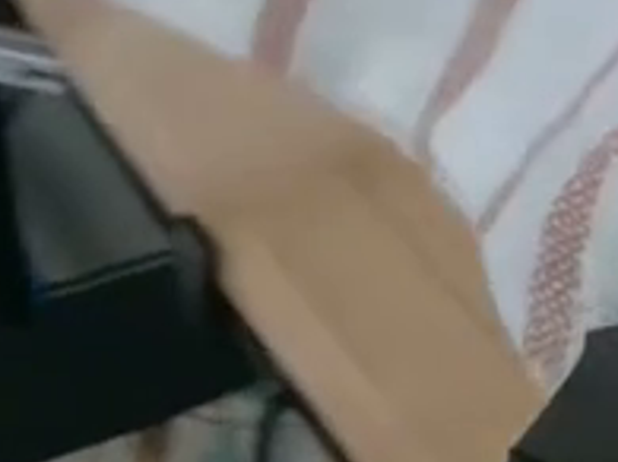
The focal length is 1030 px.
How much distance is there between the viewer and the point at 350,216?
0.31m

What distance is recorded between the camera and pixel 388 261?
11.49 inches

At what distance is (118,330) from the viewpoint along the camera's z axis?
2364 mm

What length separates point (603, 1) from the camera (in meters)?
0.15

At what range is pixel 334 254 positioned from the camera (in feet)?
1.06

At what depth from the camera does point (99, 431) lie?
2407 mm

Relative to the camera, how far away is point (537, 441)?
77 mm

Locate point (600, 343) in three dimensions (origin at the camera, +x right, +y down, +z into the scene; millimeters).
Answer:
(28, 11, 98)

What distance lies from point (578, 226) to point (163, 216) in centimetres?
35.5

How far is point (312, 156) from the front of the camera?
0.32 metres

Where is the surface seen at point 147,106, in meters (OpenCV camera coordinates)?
(-0.060, -0.050, 0.434)

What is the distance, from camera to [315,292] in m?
0.34

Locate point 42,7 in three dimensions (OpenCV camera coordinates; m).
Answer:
(-0.119, -0.105, 0.523)

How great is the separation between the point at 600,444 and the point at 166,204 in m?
0.38

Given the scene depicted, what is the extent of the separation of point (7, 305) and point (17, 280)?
23 mm
